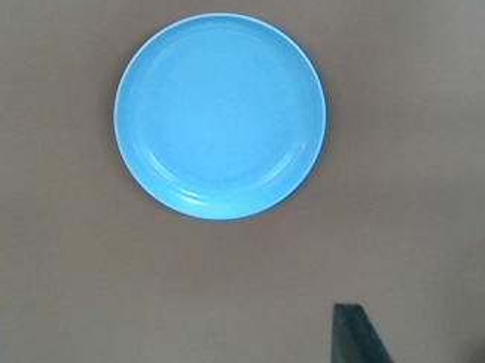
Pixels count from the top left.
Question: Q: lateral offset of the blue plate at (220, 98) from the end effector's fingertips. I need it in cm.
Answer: right 2.9 centimetres

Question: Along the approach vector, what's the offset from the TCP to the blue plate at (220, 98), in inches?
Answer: 15.5 inches

